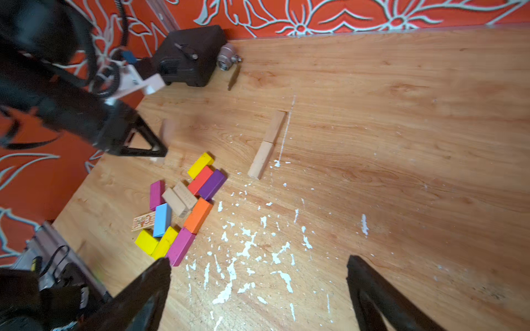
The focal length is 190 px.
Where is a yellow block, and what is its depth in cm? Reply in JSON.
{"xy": [205, 161], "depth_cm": 42.1}
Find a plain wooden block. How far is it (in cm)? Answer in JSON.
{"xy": [264, 153], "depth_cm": 38.1}
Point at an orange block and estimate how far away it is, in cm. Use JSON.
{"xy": [196, 218], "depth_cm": 36.5}
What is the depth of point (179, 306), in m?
0.317
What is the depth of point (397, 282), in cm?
24.4
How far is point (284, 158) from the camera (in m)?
0.375
